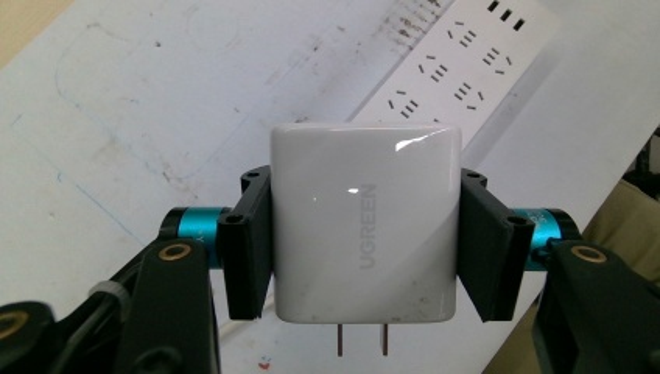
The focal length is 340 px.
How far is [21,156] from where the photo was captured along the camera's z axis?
0.986ft

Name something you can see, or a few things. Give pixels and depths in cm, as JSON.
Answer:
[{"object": "white charger", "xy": [361, 226], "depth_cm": 8.8}]

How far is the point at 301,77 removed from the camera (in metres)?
0.32

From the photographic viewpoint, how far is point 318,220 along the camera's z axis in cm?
8.8

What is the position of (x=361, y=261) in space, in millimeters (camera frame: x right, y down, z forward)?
(8, 19, 89)

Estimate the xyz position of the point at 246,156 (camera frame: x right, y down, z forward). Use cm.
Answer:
(-7.5, -2.7, 30.3)

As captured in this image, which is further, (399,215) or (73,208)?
(73,208)

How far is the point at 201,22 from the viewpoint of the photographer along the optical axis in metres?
0.32

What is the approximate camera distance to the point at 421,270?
0.09 meters

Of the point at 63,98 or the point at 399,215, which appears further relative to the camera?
the point at 63,98

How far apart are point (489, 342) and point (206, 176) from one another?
0.925 ft

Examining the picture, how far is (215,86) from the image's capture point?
0.31m

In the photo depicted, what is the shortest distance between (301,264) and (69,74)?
0.35 metres

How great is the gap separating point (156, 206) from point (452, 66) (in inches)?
11.17

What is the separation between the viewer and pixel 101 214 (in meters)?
0.29

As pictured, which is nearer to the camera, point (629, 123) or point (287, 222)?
point (287, 222)

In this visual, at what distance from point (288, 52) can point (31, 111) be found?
24.1 cm

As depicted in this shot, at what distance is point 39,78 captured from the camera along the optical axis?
1.023 ft
